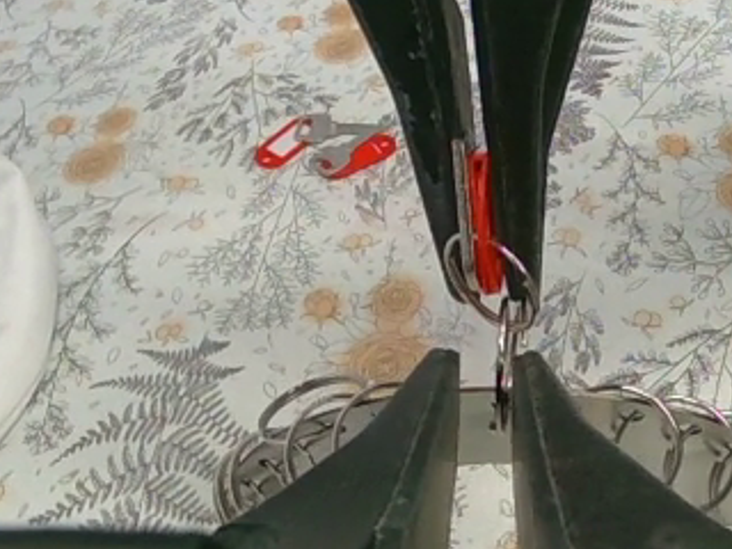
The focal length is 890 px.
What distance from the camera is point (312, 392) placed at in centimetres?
43.9

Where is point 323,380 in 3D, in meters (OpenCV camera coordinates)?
(-0.019, 0.051, 0.440)

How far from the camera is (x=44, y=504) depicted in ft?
1.410

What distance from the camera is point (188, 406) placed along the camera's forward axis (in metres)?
0.450

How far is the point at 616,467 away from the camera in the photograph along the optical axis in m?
0.093

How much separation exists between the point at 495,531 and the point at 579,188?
20.8 cm

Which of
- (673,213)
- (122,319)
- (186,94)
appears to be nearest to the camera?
(673,213)

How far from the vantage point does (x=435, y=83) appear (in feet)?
0.430

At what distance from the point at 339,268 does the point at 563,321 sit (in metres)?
0.127

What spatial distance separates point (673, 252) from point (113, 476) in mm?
293

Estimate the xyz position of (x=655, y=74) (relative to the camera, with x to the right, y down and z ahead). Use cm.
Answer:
(18.3, -12.7, 54.3)

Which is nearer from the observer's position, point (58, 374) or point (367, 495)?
point (367, 495)

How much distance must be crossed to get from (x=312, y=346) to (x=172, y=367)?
7.1 centimetres

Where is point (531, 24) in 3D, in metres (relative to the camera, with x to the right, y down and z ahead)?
(0.023, -0.035, 0.123)

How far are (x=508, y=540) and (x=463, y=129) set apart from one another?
0.885 ft

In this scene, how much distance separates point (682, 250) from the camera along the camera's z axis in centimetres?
44.6

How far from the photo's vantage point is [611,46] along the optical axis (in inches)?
22.43

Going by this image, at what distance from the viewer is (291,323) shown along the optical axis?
1.544 ft

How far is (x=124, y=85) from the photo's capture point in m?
0.647

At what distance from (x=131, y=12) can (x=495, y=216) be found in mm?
635

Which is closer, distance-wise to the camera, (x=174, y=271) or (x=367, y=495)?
(x=367, y=495)

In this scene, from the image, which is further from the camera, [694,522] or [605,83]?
[605,83]

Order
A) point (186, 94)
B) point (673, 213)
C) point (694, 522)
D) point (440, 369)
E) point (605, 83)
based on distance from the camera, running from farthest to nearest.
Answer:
point (186, 94) > point (605, 83) > point (673, 213) > point (440, 369) > point (694, 522)
